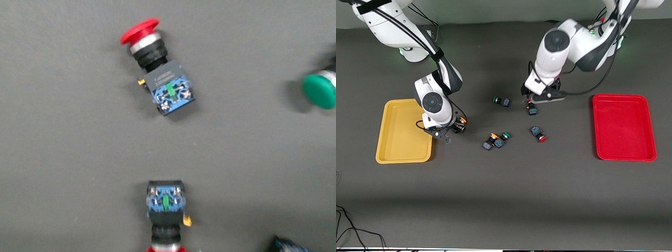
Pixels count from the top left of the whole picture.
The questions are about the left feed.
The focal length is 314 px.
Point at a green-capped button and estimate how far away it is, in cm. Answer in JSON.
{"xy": [322, 91], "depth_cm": 28.7}
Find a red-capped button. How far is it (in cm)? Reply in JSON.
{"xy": [166, 224], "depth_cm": 30.1}
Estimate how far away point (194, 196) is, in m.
0.33
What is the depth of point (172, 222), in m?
0.30
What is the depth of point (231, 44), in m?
0.30
